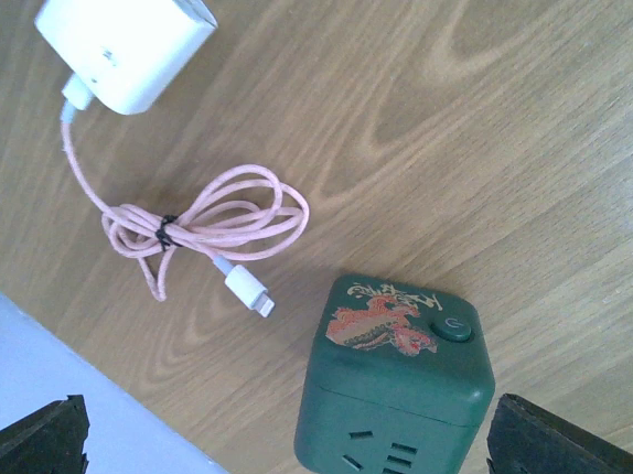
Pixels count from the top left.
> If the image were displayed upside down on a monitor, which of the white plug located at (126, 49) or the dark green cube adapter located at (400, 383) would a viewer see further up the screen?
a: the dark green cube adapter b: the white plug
a: the dark green cube adapter
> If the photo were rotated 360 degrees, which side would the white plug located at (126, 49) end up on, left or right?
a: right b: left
b: left
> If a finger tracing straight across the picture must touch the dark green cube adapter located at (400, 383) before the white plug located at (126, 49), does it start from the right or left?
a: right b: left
a: right
